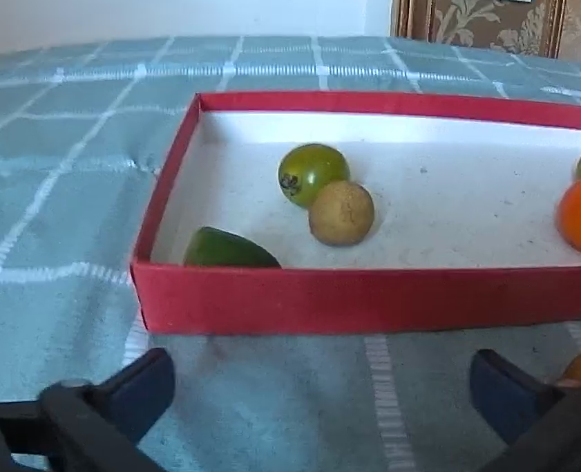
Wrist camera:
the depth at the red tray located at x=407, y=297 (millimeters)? Roughly 177 millimeters.
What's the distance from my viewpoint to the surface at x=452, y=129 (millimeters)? Roughly 334 millimeters.
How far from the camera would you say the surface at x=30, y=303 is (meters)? Roughly 0.200 meters.
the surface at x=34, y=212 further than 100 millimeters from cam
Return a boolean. True
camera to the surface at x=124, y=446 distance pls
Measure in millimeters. Roughly 75 millimeters.
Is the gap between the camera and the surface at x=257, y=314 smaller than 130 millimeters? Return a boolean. False
